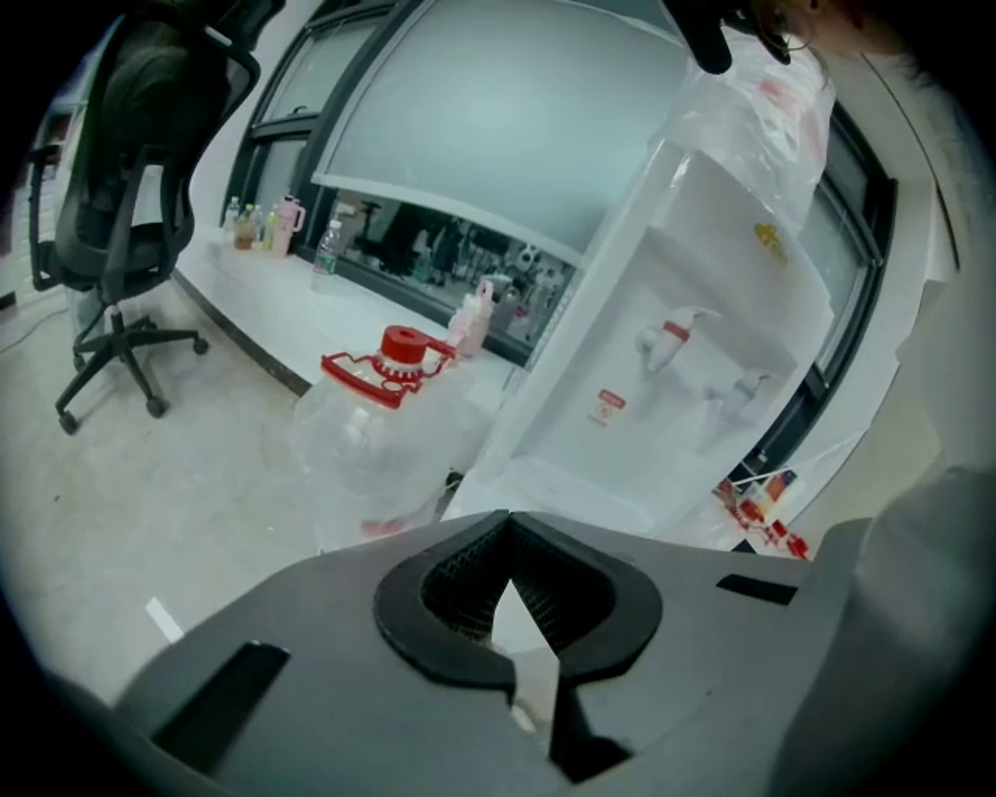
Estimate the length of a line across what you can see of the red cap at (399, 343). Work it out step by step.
Real span: about 5.6 cm
Opposite edges: (383, 339), (425, 351)
Apparent span = sqrt((425 - 383)^2 + (351 - 339)^2) = 44 px
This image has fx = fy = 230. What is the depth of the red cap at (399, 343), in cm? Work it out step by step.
Depth = focal length * real span / apparent span = 230 * 5.6 / 44 = 29.3 cm
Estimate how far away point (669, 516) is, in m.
0.280
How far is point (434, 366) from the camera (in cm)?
37.0
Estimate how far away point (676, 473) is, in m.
0.265
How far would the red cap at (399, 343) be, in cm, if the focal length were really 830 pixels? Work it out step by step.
Depth = focal length * real span / apparent span = 830 * 5.6 / 44 = 105.6 cm
